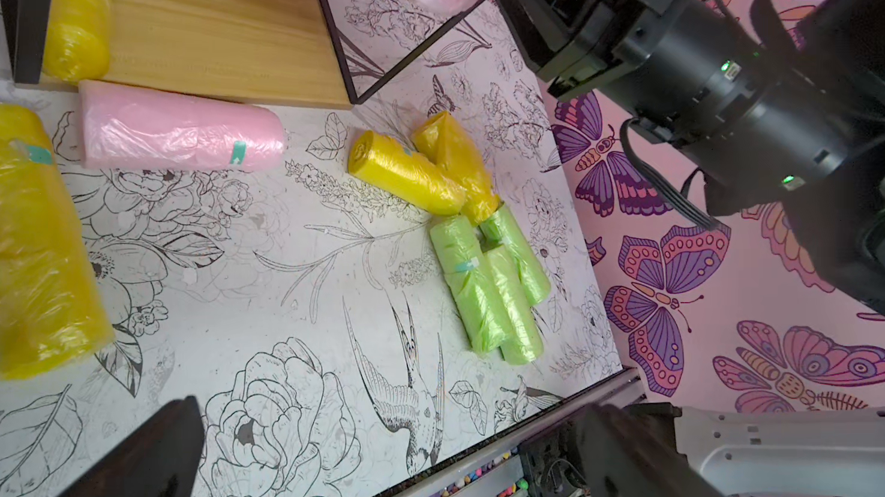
Given the location of the pale pink roll at (143,127), what camera-frame translation (left/right, up/down, forward/back) would bring the yellow roll at (23,282) to it?
1.9 cm to the right, 8.5 cm up, 6.9 cm forward.
Estimate the width of the pale pink roll at (143,127): is it above 3 cm? (Y/N)
Y.
